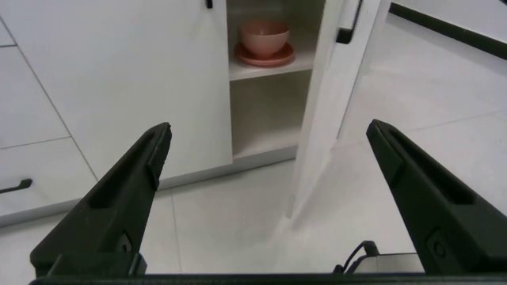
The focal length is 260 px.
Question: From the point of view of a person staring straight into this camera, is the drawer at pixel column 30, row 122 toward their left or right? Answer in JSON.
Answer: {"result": "right"}

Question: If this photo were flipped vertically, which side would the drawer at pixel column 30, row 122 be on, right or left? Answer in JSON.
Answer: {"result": "left"}

